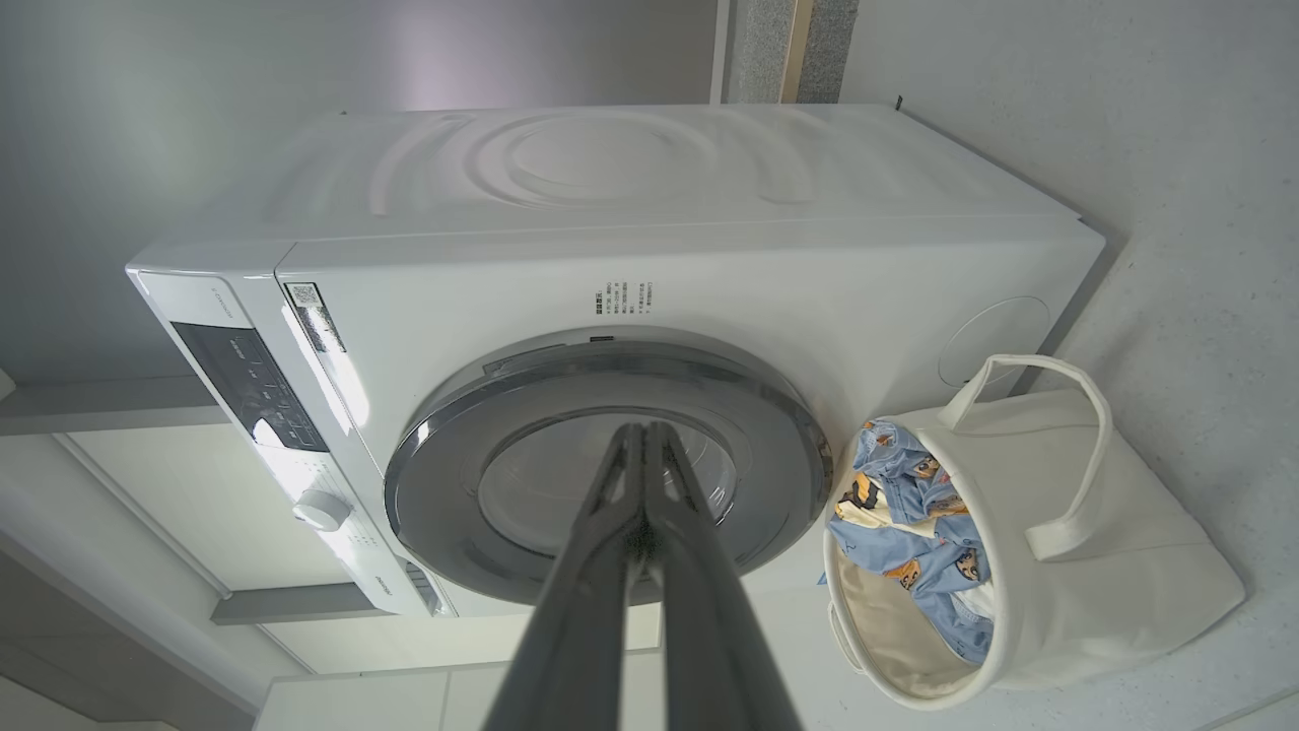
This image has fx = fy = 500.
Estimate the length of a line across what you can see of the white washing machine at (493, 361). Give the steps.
True span ≈ 81.6 cm
Edges: (197, 371), (1038, 345)
Span in the image = sqrt((1038 - 197)^2 + (371 - 345)^2) = 841 px
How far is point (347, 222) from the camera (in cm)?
44.0
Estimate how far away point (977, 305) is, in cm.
46.3
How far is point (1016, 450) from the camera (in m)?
0.409
